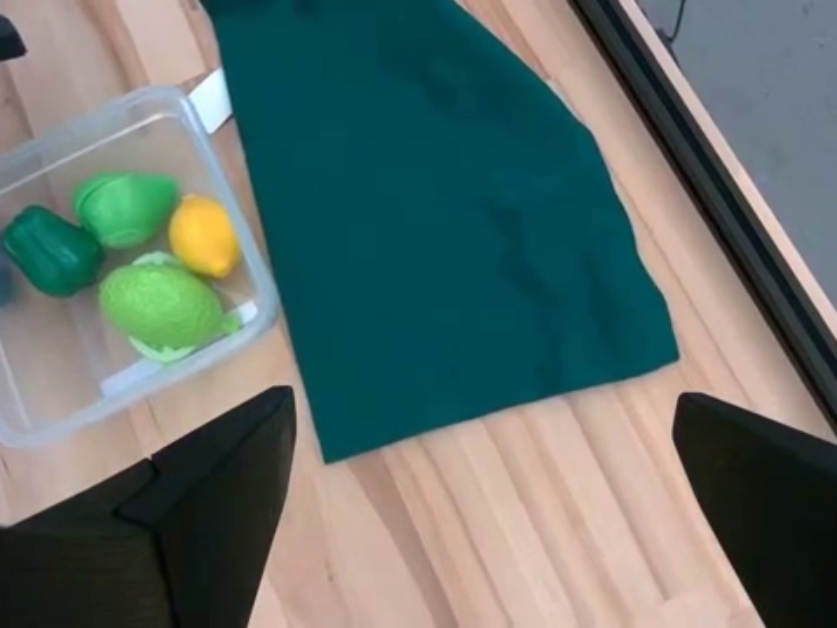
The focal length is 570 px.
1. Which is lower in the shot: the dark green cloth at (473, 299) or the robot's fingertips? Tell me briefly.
In the shot, the robot's fingertips appear lower than the dark green cloth at (473, 299).
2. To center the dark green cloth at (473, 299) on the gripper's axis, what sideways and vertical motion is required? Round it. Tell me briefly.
Move 0.02m to the right and 0.06m down.
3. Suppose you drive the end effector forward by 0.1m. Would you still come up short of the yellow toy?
yes
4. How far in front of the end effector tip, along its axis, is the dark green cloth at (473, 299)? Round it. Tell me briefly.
0.25m or so.
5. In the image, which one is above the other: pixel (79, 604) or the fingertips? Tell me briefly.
The fingertips appear above pixel (79, 604) in the image.
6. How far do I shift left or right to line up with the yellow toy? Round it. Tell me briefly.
For the yellow toy: 0.15m to the left.
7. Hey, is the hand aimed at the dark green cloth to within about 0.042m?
no
